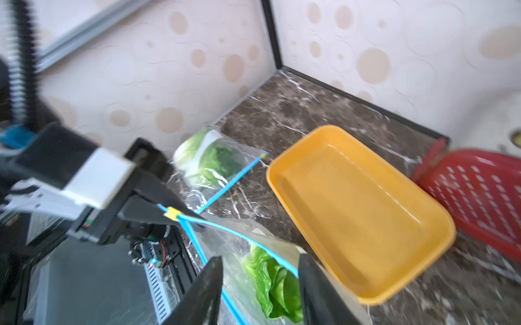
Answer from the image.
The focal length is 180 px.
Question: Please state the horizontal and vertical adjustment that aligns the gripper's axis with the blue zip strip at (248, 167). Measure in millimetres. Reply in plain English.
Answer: Move the gripper 35 millimetres left and 160 millimetres down.

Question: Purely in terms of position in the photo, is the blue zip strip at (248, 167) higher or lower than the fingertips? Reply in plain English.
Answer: In the photo, the blue zip strip at (248, 167) appears higher than the fingertips.

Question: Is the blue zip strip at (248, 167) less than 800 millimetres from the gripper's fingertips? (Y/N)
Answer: Y

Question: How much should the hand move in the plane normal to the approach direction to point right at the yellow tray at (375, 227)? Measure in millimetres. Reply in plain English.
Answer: The sideways and vertical offset from the gripper's axis to the yellow tray at (375, 227) is 267 millimetres right and 230 millimetres down.

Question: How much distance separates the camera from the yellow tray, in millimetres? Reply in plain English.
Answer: That's 423 millimetres.

